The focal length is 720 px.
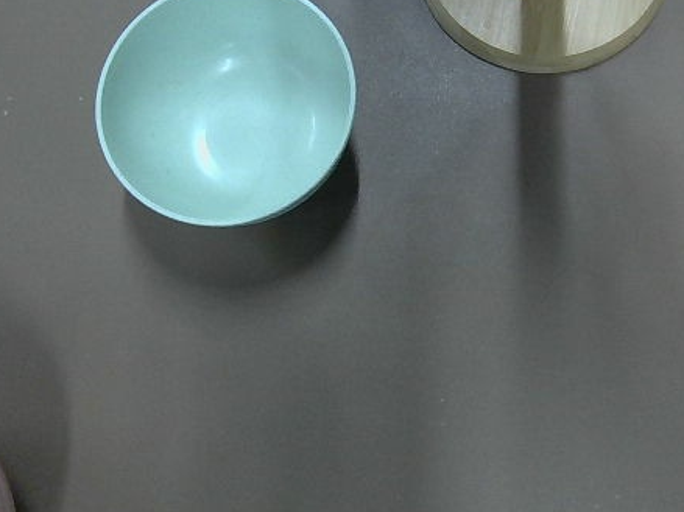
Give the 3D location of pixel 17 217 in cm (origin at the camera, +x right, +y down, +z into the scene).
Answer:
(-18.8, -2.3, 43.8)

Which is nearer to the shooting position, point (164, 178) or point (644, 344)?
point (644, 344)

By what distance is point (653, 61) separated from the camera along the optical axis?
1.313 ft

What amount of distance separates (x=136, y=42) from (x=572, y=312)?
10.80 inches

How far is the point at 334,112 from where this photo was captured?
1.273 feet

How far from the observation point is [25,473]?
410 mm

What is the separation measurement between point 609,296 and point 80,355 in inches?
11.56

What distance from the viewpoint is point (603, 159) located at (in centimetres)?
39.4

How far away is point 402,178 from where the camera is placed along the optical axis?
16.10 inches

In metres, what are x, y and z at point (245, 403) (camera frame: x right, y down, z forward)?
(-0.052, 0.080, 0.399)

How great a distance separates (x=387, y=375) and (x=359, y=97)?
0.16m

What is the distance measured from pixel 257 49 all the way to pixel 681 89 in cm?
24.4

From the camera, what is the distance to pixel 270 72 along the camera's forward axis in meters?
0.42

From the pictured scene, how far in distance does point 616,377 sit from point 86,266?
0.30 metres

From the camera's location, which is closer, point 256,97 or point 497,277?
point 497,277

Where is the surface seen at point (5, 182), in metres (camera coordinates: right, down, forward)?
(-0.198, -0.044, 0.443)

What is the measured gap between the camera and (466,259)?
1.298 ft

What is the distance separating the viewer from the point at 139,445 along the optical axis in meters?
0.40

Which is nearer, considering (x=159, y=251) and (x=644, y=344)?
(x=644, y=344)

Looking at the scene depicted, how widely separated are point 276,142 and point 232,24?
0.227 ft

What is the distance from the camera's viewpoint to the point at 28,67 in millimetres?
454
